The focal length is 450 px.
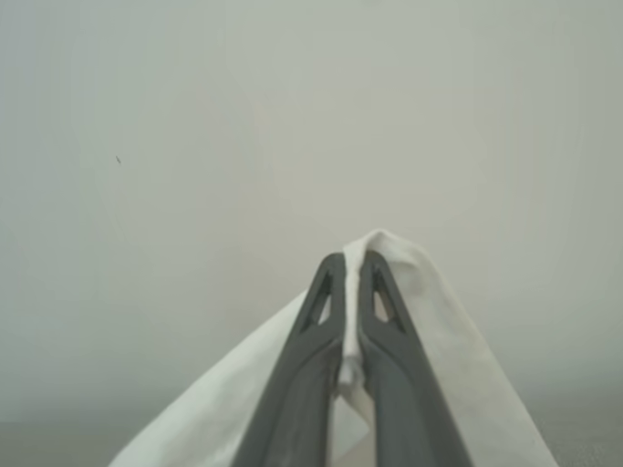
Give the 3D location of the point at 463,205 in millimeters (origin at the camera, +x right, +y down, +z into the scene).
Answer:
(160, -30, 456)

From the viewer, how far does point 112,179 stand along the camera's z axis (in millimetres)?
571

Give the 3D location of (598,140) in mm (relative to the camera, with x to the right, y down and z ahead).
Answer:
(277, -92, 402)

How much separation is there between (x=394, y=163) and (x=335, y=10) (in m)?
0.158

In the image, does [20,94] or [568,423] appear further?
[20,94]

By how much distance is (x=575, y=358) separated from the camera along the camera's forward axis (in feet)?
1.515

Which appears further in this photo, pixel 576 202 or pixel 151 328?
pixel 151 328

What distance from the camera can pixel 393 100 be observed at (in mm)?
450

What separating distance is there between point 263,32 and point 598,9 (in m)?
0.320

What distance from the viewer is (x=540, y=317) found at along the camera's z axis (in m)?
0.462

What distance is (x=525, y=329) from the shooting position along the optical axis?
1.544 feet

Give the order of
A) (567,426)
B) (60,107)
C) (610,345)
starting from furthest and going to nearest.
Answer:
(60,107), (610,345), (567,426)

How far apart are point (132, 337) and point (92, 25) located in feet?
1.253

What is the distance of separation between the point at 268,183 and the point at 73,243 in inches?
11.25

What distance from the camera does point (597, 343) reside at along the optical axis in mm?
450

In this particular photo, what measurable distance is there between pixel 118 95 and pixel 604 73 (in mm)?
509

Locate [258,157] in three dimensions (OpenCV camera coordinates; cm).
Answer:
(-5.6, -8.4, 50.8)

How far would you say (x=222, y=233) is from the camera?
0.548 metres

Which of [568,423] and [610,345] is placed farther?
[610,345]

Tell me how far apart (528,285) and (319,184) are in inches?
9.96

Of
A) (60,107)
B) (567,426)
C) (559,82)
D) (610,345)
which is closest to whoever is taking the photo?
(567,426)

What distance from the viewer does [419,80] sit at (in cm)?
43.8

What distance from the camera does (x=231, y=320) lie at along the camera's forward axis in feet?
1.901
